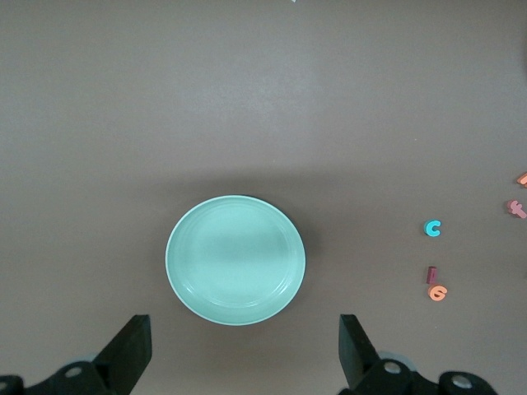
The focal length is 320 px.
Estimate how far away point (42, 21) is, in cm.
40.3
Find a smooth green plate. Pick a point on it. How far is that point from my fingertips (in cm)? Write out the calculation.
Where the fingertips would meet: at (246, 321), depth ≈ 16.4 cm
Smooth green plate: at (236, 255), depth ≈ 47.0 cm
Ahead = object depth − fingertip depth = 47.0 − 16.4 = 30.6 cm
Right of the fingertips ≈ -3.3 cm
Down from the fingertips ≈ 1.8 cm
Straight-line distance = √(ahead² + right² + down²) = √(30.6² + (-3.3)² + 1.8²) = 30.8 cm
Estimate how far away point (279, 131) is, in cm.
44.0
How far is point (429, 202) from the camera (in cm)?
46.6
